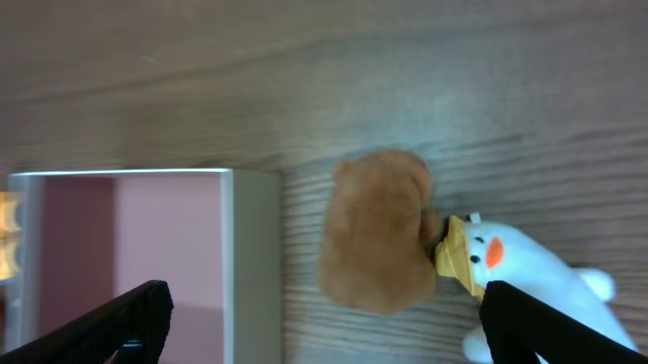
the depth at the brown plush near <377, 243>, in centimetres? I'd estimate 20.2 cm.
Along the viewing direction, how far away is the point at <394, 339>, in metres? Looks like 0.269 m.
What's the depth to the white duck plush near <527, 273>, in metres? It's 0.201 m away.
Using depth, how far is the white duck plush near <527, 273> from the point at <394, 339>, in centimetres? roughly 12.0 cm
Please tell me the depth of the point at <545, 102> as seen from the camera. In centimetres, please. Close to 24.3 cm.
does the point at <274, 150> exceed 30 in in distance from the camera no
